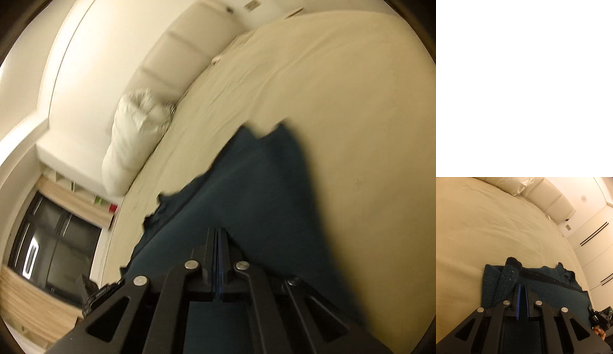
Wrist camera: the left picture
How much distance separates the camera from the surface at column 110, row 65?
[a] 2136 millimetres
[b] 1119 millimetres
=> b
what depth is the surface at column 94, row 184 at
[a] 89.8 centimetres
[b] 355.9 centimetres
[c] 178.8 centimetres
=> c
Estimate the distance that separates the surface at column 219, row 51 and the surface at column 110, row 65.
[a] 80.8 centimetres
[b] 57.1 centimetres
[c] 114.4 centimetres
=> c
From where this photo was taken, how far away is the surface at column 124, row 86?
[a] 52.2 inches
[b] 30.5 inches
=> a
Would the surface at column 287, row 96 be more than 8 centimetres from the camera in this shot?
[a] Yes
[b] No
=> a
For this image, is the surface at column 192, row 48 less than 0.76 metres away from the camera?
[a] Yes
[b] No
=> b
